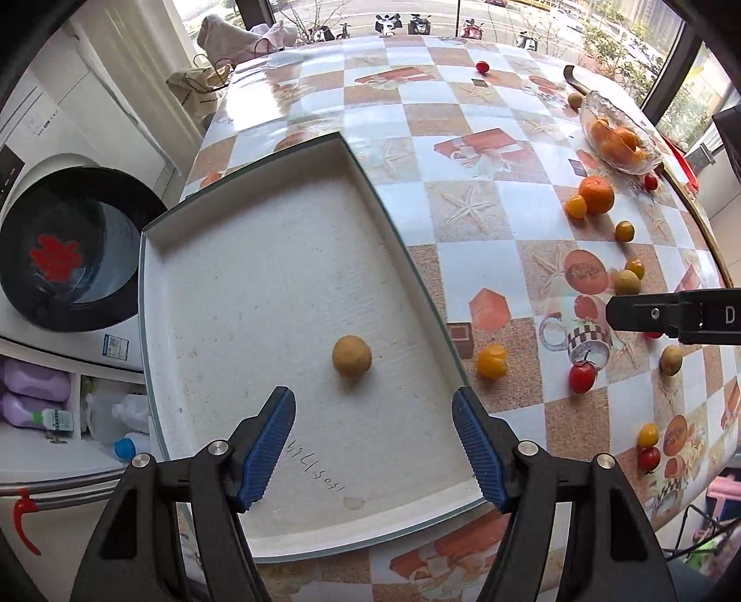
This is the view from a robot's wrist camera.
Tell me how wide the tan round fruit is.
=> 2.4 centimeters
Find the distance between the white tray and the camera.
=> 21.2 centimeters
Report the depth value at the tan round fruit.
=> 16.5 centimeters
